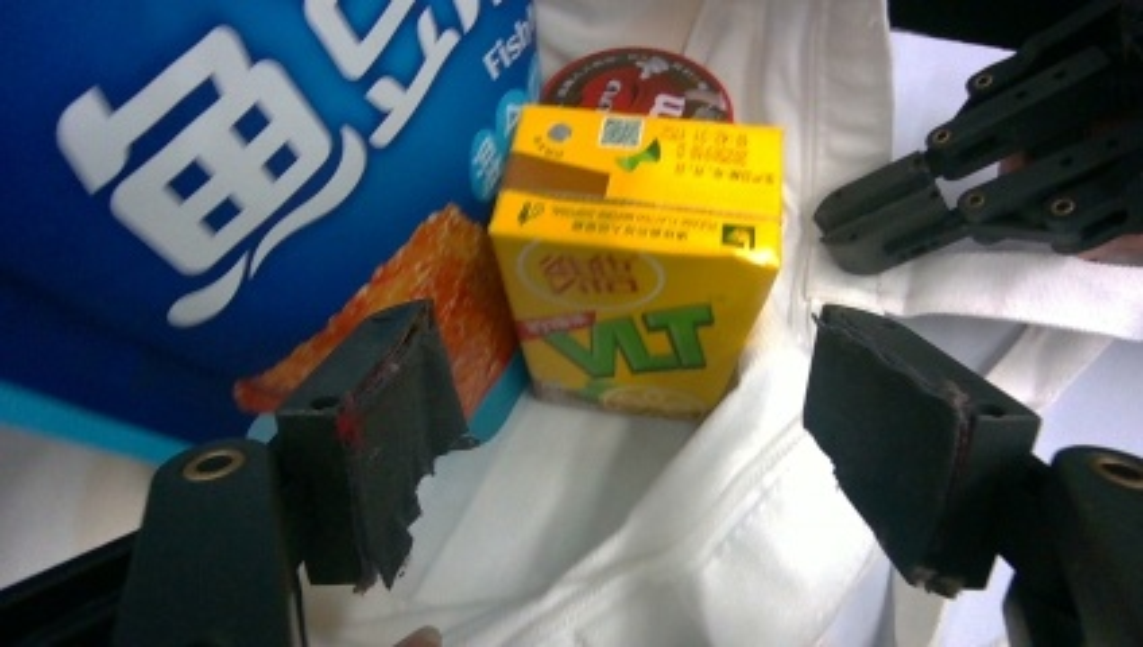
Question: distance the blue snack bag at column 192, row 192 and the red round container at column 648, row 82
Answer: approx. 145 millimetres

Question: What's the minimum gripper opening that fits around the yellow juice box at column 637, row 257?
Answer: approx. 61 millimetres

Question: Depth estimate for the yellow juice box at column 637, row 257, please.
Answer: approx. 127 millimetres

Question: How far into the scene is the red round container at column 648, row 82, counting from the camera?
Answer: approx. 191 millimetres

